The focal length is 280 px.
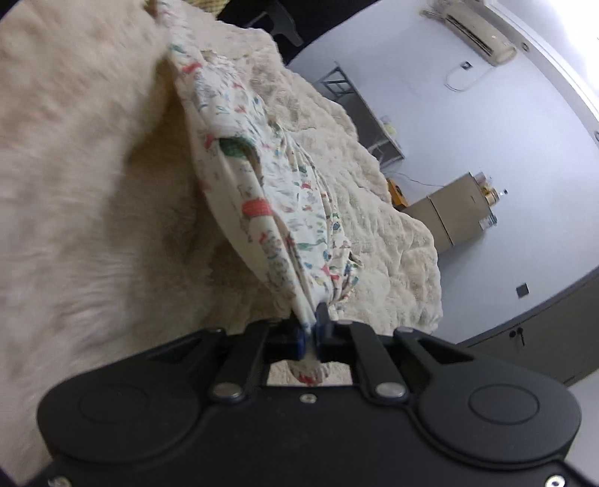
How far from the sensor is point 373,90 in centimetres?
228.3

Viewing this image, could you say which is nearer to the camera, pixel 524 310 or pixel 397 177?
pixel 524 310

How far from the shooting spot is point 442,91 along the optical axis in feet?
6.58

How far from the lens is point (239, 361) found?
0.224 feet

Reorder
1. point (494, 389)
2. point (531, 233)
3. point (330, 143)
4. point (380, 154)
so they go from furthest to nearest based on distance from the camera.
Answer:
point (380, 154) → point (531, 233) → point (330, 143) → point (494, 389)

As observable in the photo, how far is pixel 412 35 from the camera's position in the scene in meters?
2.11

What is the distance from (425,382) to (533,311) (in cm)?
217.8

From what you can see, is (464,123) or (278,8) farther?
(464,123)

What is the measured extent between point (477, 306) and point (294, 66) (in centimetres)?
256.6

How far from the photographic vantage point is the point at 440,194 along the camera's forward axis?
165.2cm

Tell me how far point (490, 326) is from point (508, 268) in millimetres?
451

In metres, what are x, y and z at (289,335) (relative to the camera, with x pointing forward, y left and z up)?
(0.094, 0.007, -0.031)

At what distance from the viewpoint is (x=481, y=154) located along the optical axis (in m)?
1.81

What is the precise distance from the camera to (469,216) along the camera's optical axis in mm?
1599

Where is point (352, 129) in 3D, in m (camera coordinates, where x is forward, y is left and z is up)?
(1.409, -0.229, 0.637)

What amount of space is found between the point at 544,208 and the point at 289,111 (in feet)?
6.20

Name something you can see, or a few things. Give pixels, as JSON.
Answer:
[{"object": "garment", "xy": [261, 209]}, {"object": "air conditioner", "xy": [476, 30]}]

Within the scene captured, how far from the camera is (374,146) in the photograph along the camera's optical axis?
1.94 meters
